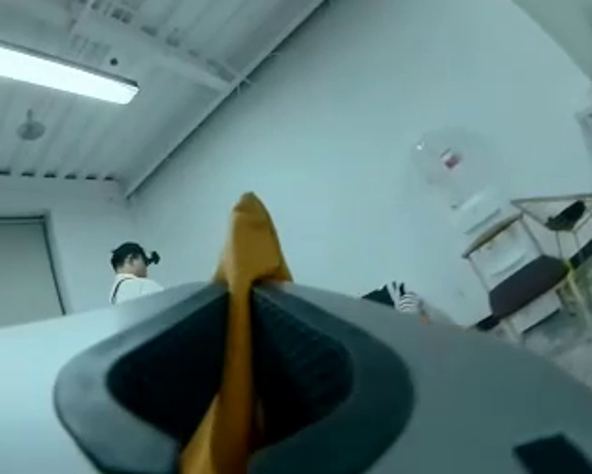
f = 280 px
Question: Compute the norm of the vector from the surface at column 345, row 48 to the surface at column 255, row 95.
Answer: 2.9 ft.

Question: Could you figure out which of the surface at column 345, row 48 and the surface at column 85, row 270 is farther away?
Answer: The surface at column 85, row 270.

Question: What's the as-the-crow-flies distance from the surface at column 85, row 270 to the surface at column 164, row 0?
Answer: 8.0 ft.

Question: distance camera the surface at column 164, row 0
Answer: 4.1 ft.

